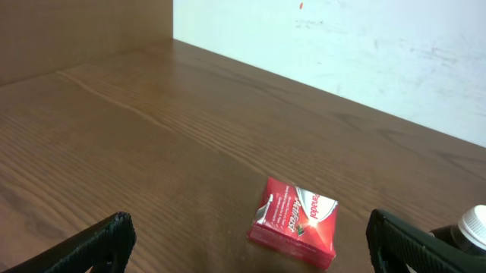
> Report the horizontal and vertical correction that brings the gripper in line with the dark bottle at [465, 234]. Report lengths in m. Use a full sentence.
To center the dark bottle at [465, 234] on the tool axis, the gripper moves 0.174 meters right and 0.082 meters down.
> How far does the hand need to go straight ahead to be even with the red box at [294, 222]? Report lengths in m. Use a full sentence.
Only counting the approach direction, the red box at [294, 222] is forward of the fingertip plane by 0.115 meters.
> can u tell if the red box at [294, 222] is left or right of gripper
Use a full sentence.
From the hand's current position, the red box at [294, 222] is to the right.
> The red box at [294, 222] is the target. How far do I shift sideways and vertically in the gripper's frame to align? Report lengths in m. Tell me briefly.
Go 0.050 meters right and 0.115 meters down.
